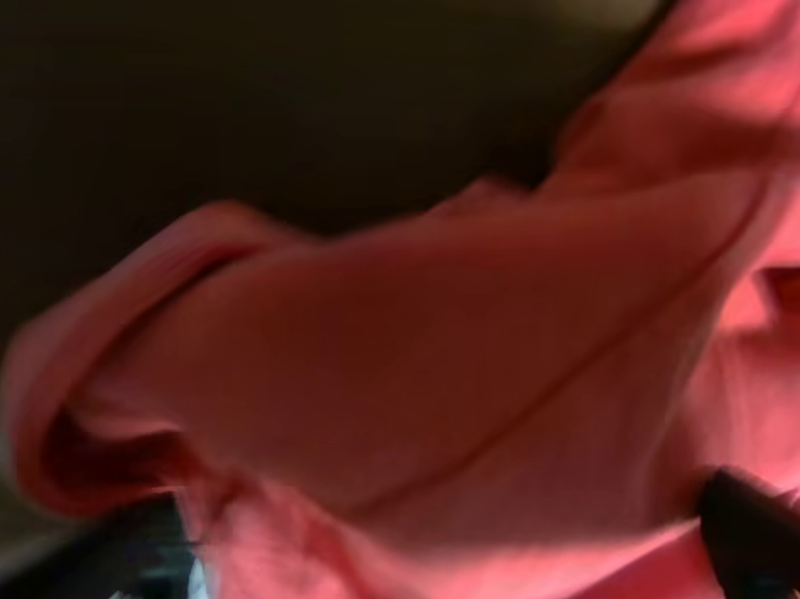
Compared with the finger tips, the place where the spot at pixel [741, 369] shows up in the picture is higher.
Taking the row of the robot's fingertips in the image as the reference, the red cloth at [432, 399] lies above it.
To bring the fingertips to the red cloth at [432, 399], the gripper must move 0.2 centimetres left, 1.9 centimetres up and 0.3 centimetres forward.
